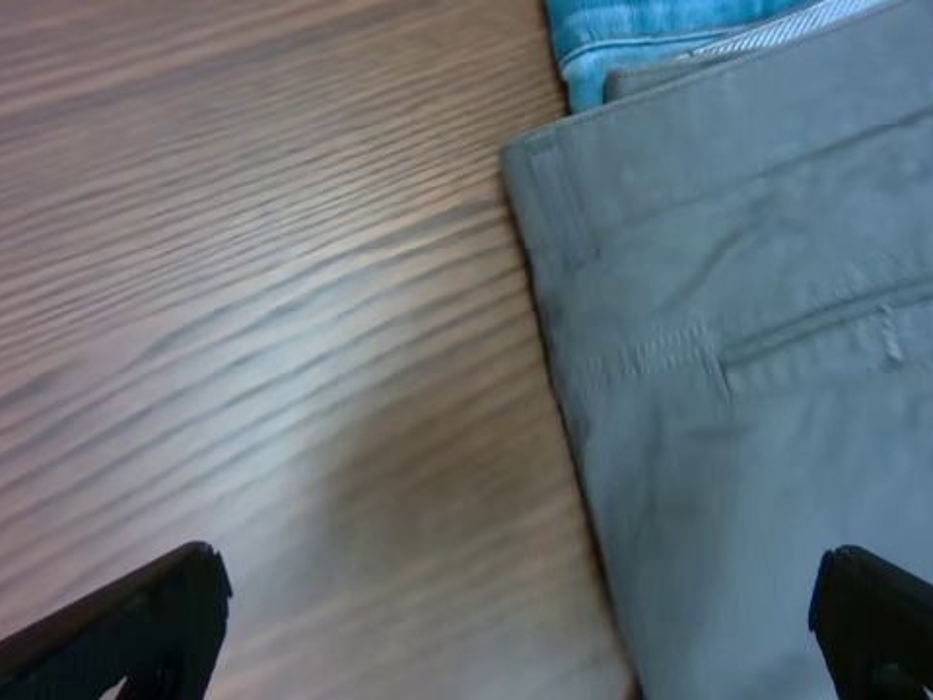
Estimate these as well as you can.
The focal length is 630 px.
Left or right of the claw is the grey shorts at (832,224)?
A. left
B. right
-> B
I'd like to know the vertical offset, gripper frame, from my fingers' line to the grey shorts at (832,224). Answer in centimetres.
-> 1.8 centimeters up
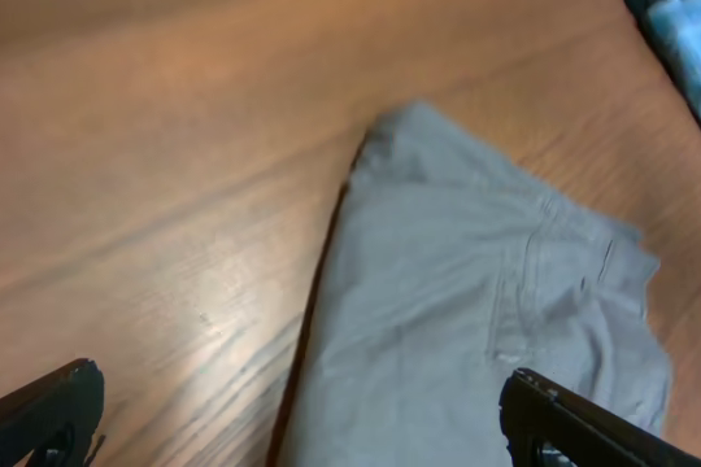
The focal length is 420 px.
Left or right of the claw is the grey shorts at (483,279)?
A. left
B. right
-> B
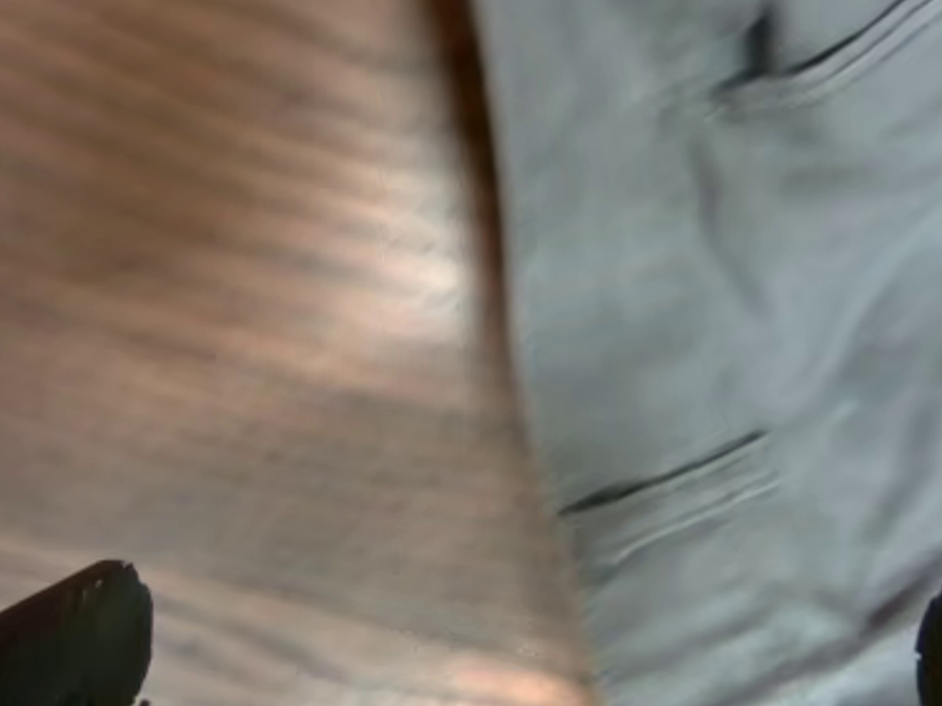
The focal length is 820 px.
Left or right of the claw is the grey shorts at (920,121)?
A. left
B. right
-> B
